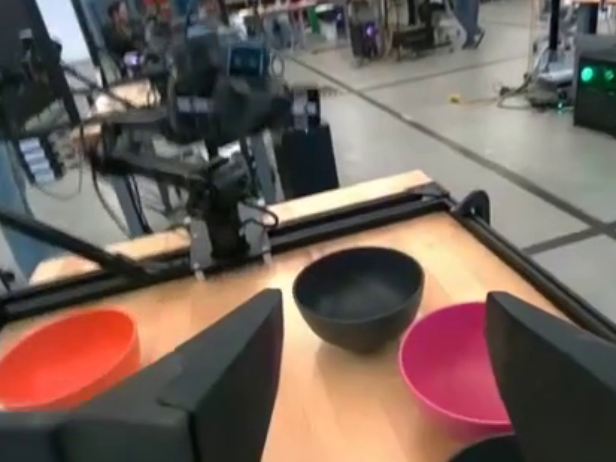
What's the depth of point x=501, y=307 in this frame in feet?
Point x=501, y=307 sits 0.3 ft from the camera.
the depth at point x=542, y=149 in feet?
From the lens, point x=542, y=149 is about 10.8 ft away.
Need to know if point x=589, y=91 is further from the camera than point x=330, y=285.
Yes.
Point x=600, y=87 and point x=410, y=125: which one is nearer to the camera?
Of point x=600, y=87 and point x=410, y=125, nearest the camera position is point x=600, y=87.
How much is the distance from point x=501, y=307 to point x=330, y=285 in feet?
The direct distance between point x=501, y=307 and point x=330, y=285 works out to 1.7 ft.
